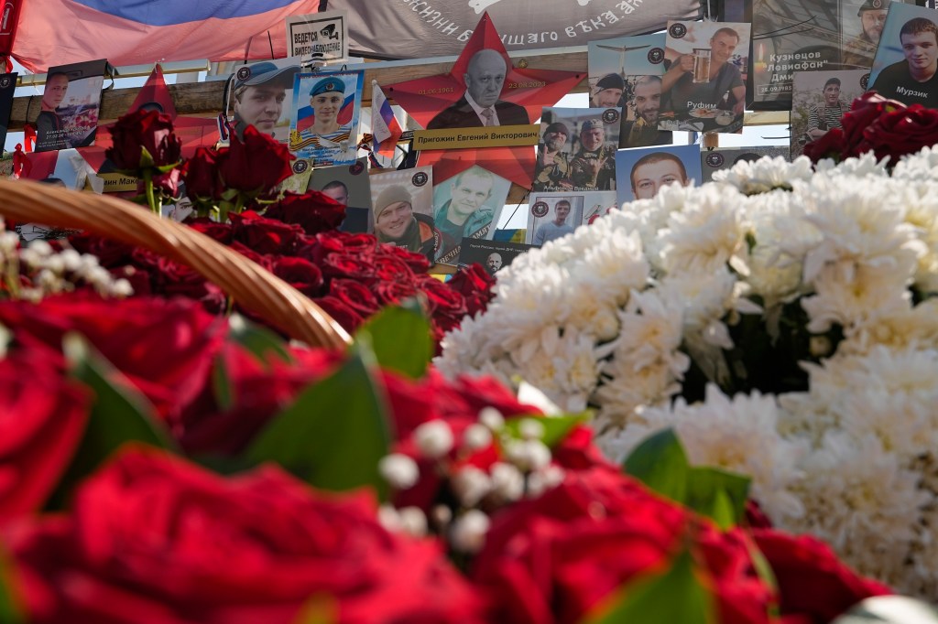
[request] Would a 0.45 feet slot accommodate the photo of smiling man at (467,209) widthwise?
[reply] Yes.
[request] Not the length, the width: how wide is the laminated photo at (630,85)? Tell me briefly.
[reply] Somewhere near 0.3 feet.
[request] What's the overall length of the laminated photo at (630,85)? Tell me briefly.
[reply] Around 0.5 feet long.
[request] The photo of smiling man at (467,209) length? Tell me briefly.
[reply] Looks like 0.4 feet.
